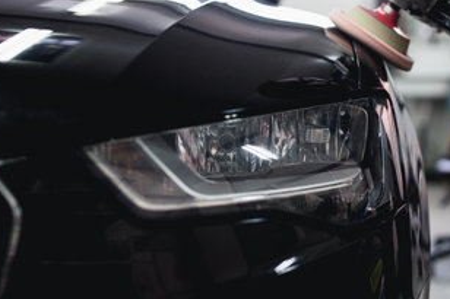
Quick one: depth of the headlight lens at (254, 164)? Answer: 133.4 centimeters
